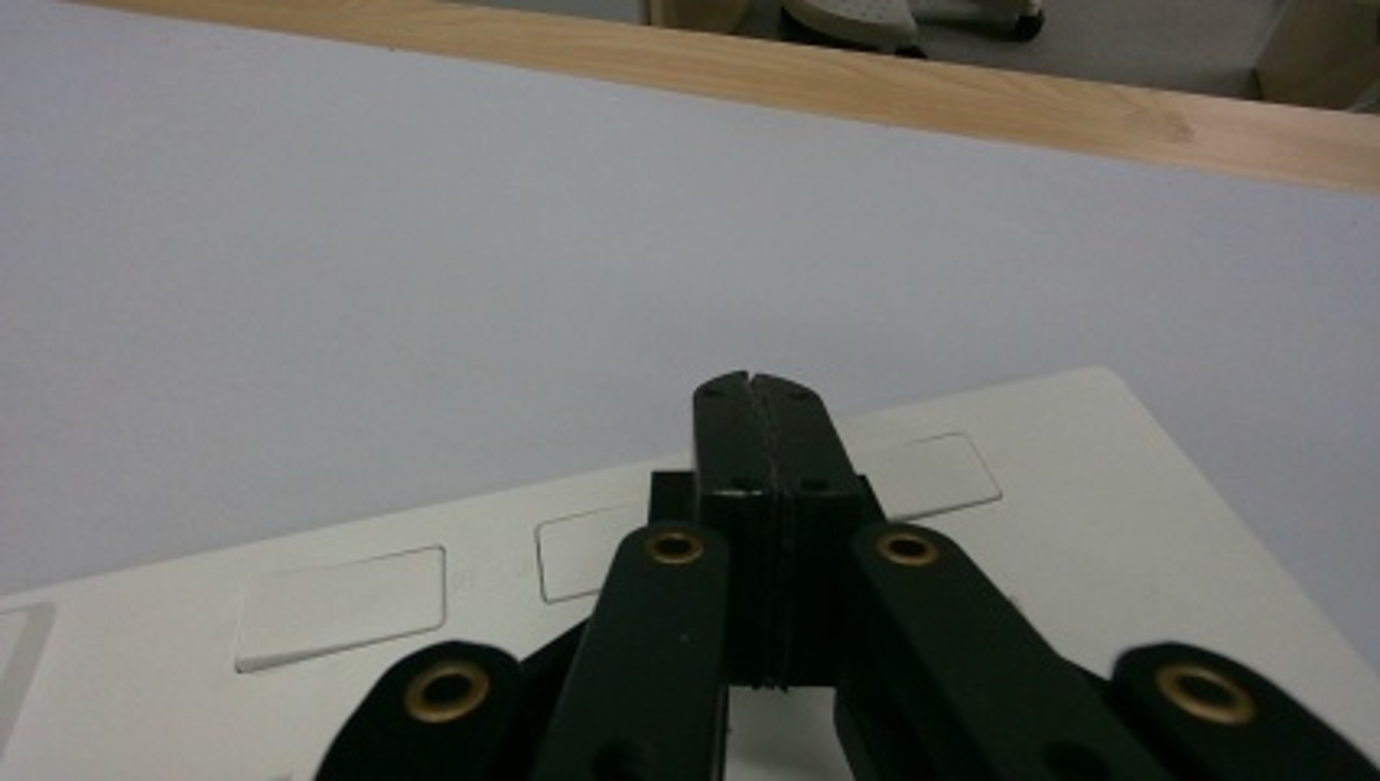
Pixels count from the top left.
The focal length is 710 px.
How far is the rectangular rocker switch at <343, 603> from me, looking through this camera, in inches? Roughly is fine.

4 in

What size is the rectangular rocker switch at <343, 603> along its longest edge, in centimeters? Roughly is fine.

3 cm

